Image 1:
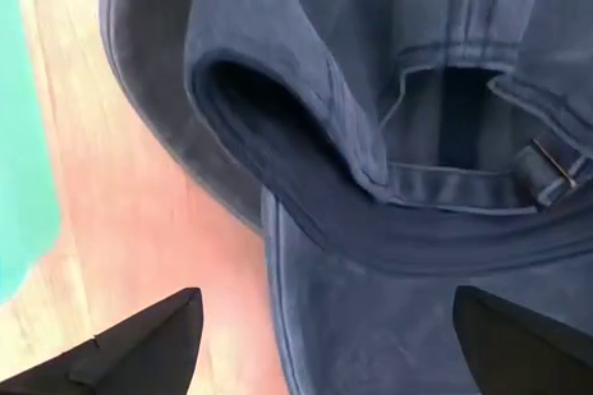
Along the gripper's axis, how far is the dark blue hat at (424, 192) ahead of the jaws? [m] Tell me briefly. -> I'd say 0.054 m.
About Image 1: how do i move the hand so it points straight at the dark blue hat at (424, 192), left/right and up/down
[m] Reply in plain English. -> 0.042 m to the right and 0.016 m up to line up with the dark blue hat at (424, 192).
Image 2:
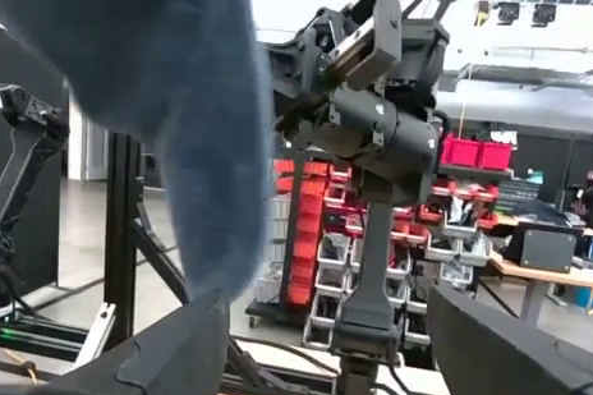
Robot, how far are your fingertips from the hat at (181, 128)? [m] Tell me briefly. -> About 0.086 m straight-line.
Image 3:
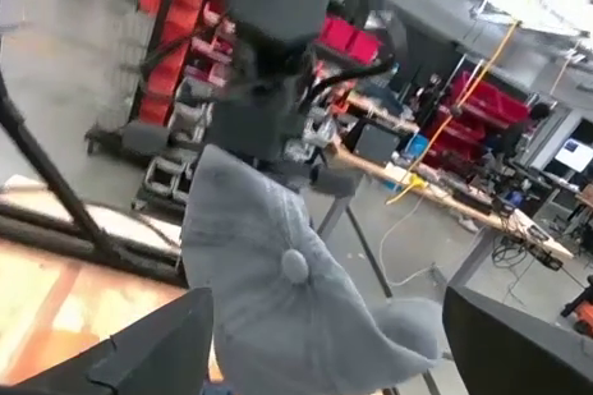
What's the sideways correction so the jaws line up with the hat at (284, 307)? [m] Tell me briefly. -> For the hat at (284, 307): 0.011 m to the left.
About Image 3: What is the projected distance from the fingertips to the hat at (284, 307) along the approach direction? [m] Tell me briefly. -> Approximately 0.085 m.
